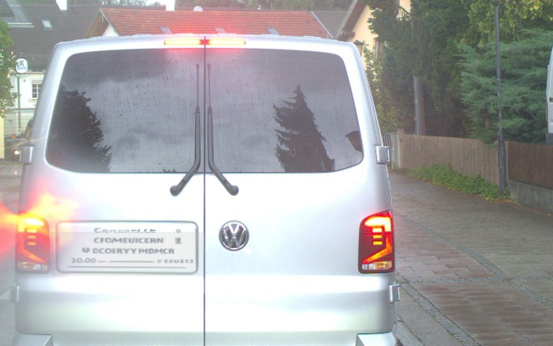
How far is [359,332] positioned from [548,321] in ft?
16.9

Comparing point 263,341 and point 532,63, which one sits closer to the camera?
point 263,341

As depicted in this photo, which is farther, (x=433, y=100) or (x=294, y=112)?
(x=433, y=100)

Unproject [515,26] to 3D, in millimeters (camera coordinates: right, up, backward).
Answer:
(4533, 2750, -27575)

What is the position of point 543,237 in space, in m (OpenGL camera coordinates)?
(3.36, -0.81, -18.41)

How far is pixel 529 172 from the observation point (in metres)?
25.1

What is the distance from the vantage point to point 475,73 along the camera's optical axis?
89.6 ft

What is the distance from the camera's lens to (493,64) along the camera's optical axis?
27608 mm

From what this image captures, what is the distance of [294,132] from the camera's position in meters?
6.56

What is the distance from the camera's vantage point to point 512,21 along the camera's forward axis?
27.7 metres

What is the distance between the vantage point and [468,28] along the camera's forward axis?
104ft

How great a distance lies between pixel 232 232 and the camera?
21.5ft

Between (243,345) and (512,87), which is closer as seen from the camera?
(243,345)

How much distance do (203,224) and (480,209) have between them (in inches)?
715

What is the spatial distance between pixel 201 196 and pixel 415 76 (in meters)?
34.1

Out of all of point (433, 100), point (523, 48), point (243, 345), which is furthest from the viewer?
point (433, 100)

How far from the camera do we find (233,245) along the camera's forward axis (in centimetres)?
650

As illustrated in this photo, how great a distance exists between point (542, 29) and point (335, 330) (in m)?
20.5

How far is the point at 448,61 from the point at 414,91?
823cm

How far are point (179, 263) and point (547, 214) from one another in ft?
54.6

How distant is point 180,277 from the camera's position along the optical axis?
21.6 feet

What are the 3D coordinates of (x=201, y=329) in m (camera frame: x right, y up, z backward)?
(-0.34, -0.70, -6.52)

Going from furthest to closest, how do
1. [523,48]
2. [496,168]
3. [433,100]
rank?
[433,100] > [496,168] > [523,48]
